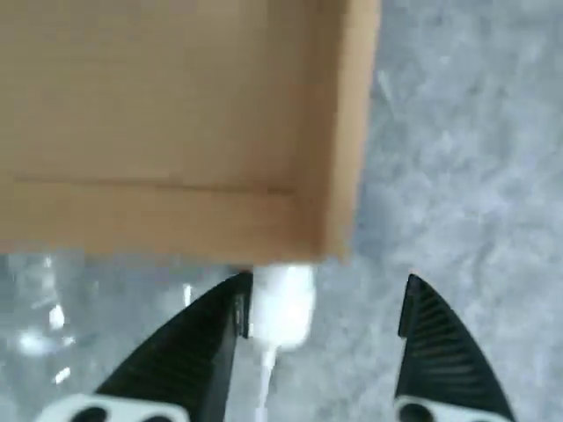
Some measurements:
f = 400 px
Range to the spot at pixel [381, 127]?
It's roughly 11.2 centimetres from the lens.

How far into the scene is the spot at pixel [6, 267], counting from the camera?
13.3 centimetres from the camera.

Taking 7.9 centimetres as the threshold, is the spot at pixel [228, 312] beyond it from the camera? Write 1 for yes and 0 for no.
1

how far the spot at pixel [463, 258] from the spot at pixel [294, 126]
About 6.8 centimetres, straight-line.

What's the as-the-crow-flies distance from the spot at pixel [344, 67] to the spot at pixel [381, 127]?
Straight line: 4.5 centimetres.

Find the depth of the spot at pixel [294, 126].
About 10.9 centimetres from the camera.

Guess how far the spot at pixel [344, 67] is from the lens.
Its depth is about 6.9 centimetres.

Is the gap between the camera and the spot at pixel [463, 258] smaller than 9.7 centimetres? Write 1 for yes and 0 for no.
0

